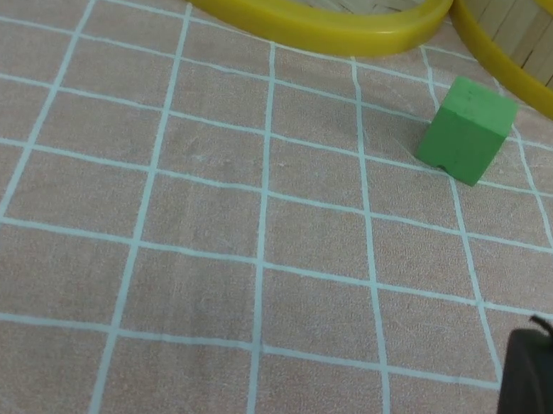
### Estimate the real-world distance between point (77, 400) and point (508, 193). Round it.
23 centimetres

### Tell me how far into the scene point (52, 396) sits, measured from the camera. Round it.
20 centimetres

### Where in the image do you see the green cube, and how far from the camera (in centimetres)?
(466, 130), 30 centimetres

